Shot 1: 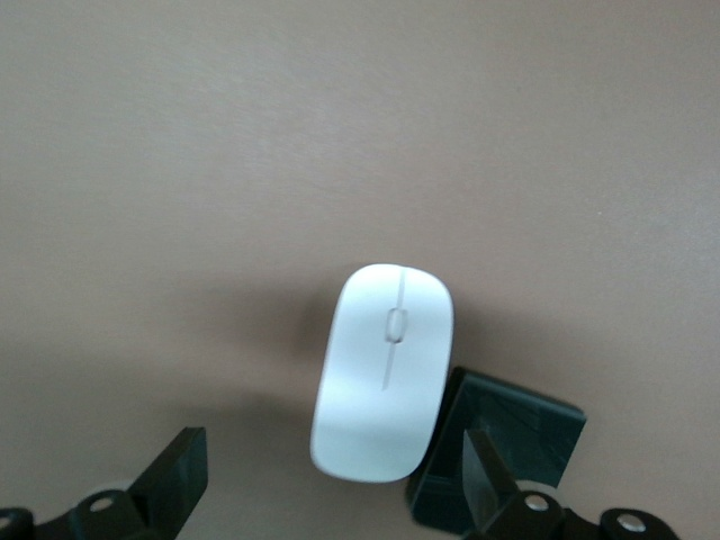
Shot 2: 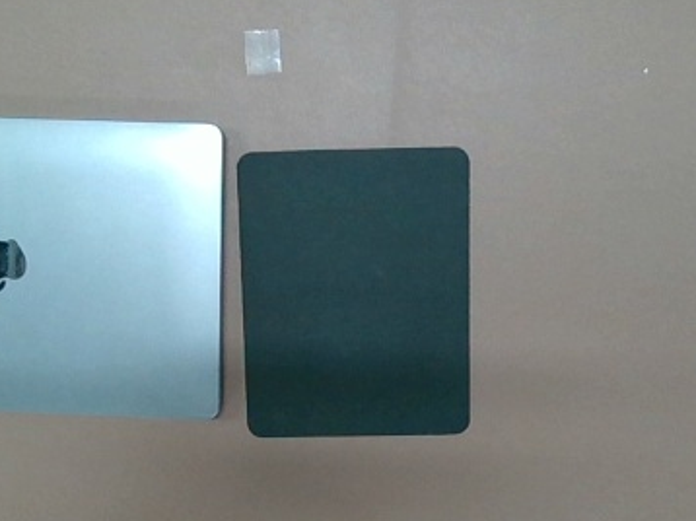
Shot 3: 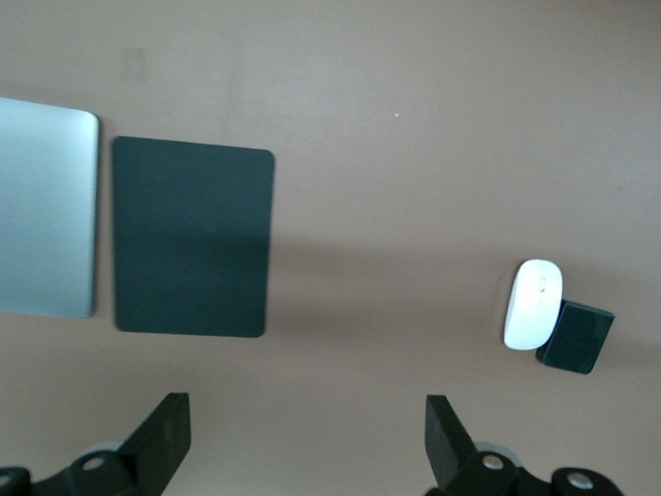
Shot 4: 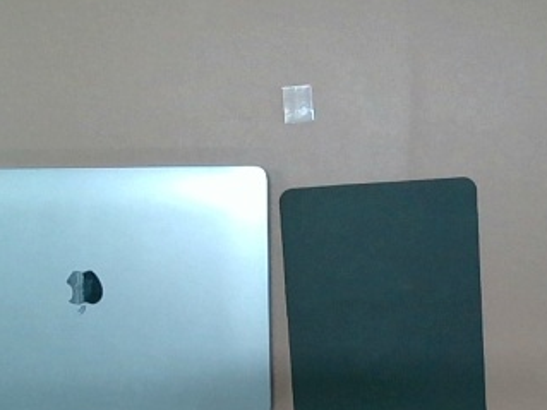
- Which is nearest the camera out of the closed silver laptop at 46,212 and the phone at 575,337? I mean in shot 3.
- the closed silver laptop
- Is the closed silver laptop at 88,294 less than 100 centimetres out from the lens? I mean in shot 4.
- yes
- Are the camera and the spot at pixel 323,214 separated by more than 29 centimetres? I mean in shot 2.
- yes
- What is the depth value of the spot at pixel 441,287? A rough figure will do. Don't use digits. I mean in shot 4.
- fifty-four centimetres
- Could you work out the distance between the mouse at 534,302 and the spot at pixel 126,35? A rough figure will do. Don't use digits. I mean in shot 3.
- fifty-one centimetres
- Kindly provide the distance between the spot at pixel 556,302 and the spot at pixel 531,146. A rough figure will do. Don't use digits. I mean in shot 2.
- eleven centimetres
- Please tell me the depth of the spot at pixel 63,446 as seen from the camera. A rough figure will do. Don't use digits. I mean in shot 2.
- fifty-five centimetres
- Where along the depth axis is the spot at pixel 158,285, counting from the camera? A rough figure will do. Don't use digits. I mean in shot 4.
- fifty-six centimetres
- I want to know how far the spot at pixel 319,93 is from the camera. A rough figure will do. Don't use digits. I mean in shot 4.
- fifty-six centimetres
